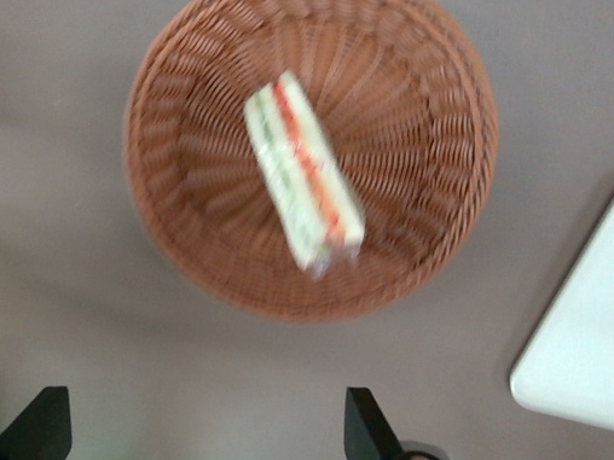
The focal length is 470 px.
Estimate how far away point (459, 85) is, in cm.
34.2
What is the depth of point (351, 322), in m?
0.495
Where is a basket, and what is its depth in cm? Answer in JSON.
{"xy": [219, 250], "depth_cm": 45.5}
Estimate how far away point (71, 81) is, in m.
0.428
